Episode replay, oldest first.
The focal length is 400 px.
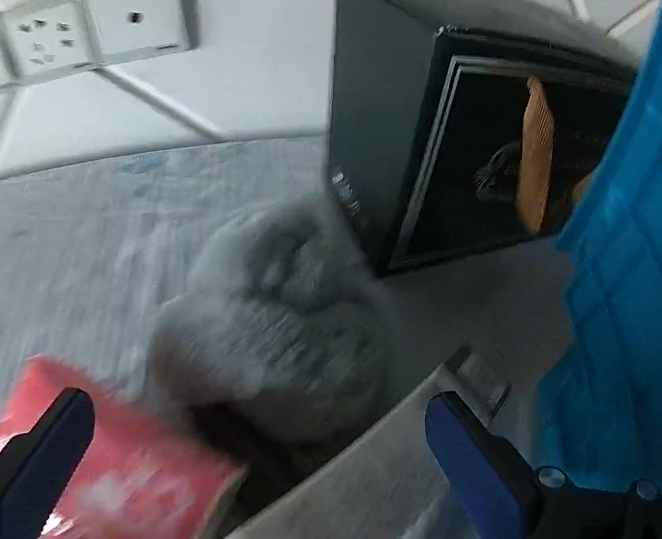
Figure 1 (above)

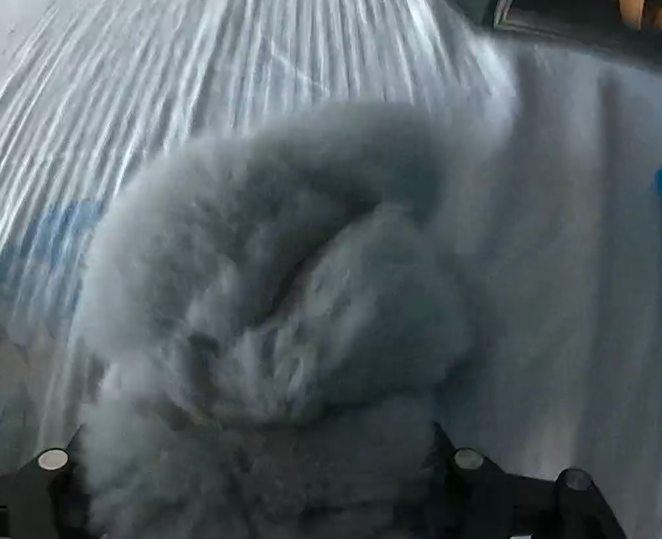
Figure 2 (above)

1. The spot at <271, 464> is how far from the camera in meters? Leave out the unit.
0.069
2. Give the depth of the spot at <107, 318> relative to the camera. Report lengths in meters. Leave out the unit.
0.080
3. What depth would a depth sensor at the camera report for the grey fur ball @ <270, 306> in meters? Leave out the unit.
0.080
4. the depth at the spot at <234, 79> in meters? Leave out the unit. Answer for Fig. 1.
0.329
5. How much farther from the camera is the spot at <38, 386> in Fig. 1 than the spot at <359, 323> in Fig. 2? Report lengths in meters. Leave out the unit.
0.057
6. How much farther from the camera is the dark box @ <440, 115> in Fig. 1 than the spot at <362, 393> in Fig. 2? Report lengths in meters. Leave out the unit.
0.100
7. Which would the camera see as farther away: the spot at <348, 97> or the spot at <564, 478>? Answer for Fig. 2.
spot at <348, 97>
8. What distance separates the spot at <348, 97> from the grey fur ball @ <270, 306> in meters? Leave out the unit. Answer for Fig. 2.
0.103
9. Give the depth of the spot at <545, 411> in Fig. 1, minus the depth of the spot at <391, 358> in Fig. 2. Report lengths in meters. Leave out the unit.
0.127
